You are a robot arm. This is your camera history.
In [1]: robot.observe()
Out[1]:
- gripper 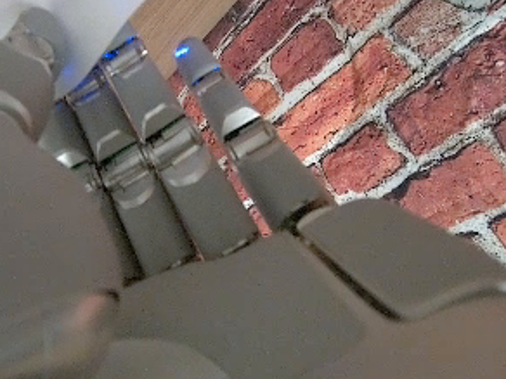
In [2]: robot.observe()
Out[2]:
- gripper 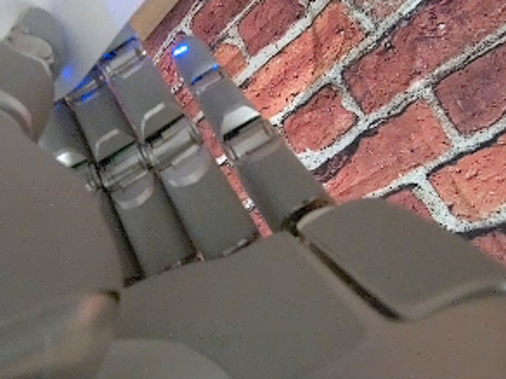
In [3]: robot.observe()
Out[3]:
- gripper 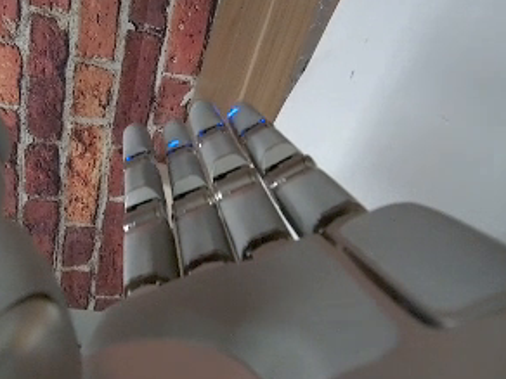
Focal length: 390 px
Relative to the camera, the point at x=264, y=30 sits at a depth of 17.6 inches.
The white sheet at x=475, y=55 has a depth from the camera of 9.5 inches.
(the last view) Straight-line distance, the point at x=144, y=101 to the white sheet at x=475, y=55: 19.3 inches.
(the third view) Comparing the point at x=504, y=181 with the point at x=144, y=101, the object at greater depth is the point at x=144, y=101.
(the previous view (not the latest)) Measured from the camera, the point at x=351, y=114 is 19.6 inches away.
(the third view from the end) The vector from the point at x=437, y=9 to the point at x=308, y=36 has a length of 5.2 inches.
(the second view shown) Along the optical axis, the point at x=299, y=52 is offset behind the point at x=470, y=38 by 3.1 inches.
